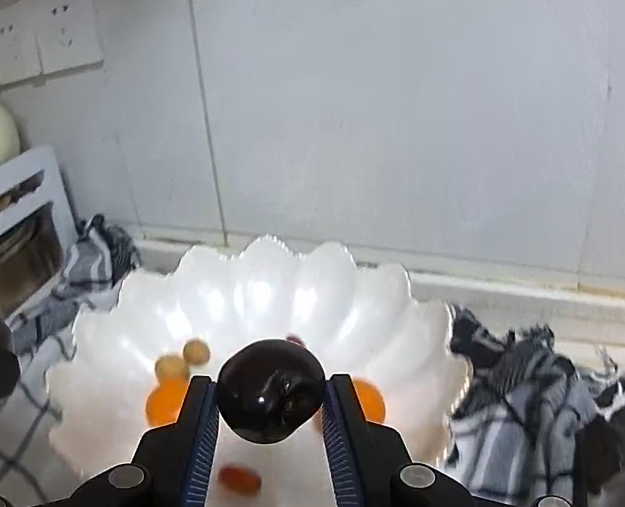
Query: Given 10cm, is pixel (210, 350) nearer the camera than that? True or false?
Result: false
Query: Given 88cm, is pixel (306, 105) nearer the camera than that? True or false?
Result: true
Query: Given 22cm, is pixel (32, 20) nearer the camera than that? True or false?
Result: false
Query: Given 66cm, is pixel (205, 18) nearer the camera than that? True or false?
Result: true
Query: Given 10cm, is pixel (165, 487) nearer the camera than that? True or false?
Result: true
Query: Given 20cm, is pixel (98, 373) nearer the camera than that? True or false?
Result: false
